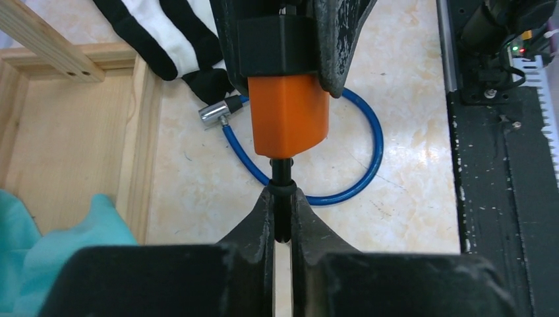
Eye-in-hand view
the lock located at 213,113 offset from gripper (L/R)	left by 9.8 centimetres
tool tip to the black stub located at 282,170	4.0 centimetres
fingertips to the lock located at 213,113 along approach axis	22.0 centimetres
